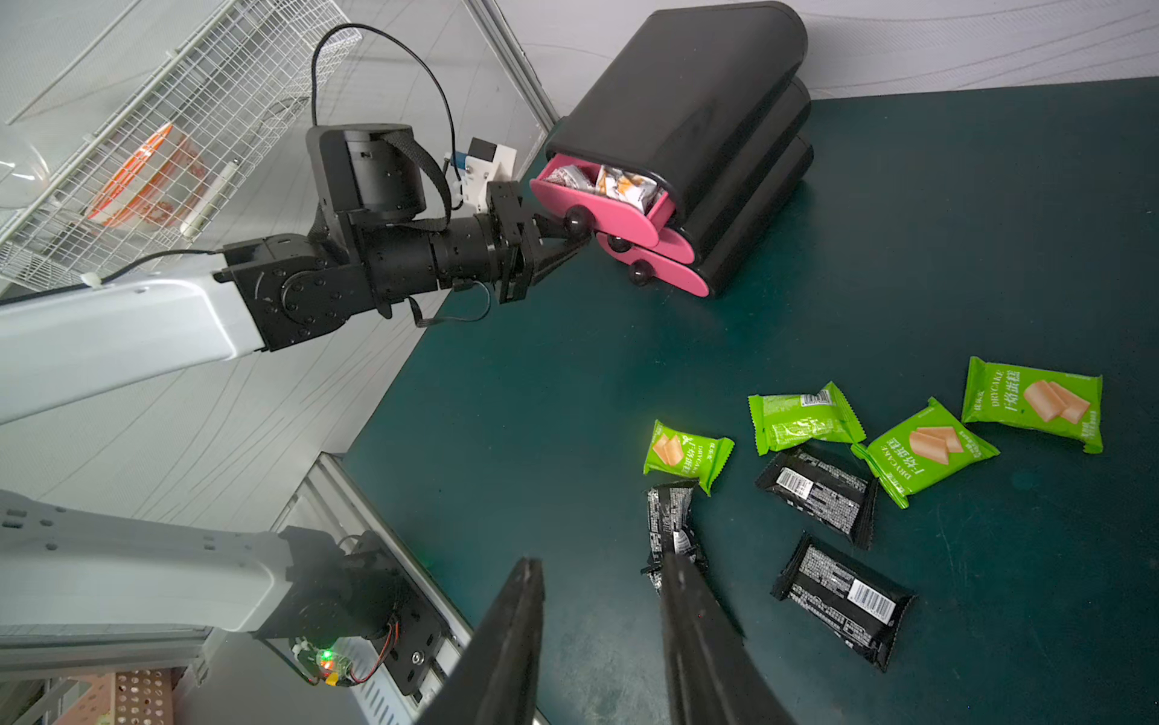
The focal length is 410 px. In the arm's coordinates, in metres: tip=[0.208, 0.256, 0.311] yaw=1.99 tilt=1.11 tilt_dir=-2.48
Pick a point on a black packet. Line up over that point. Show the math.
Black packet: pixel (839, 590)
Going straight down, the gripper lands at: (759, 630)
Gap right in the image ≈ 0.063 m
Gap up in the image ≈ 0.023 m
Image right, in the arm's axes = (cos(yaw), sin(yaw)) = (cos(1.99), sin(1.99)) = (-0.407, 0.913)
Image up, in the arm's axes = (-sin(yaw), cos(yaw)) = (-0.913, -0.407)
Move = gap right × image right + gap up × image up = 0.063 × (-0.407, 0.913) + 0.023 × (-0.913, -0.407) = (-0.047, 0.048) m
Goal = tip + move = (0.208, 0.256) + (-0.047, 0.048) = (0.161, 0.304) m
Distance to move = √((-0.047)² + 0.048²) = 0.067 m
Already lined up (within 0.02 m)? 0.067 ≥ 0.02, so no
